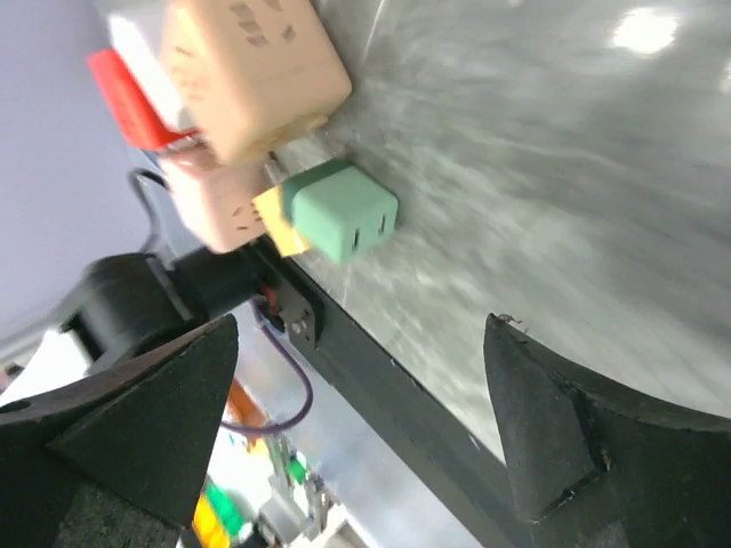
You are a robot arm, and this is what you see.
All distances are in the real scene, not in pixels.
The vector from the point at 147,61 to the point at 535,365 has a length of 24.0 cm.
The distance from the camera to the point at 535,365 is 9.9 cm.
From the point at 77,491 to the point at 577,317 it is 16.3 cm.
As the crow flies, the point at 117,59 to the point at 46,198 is 37.6 cm.
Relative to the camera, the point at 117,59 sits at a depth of 26.3 cm.
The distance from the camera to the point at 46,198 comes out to 54.2 cm.
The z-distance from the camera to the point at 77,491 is 7.1 cm.
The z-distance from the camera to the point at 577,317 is 17.3 cm.
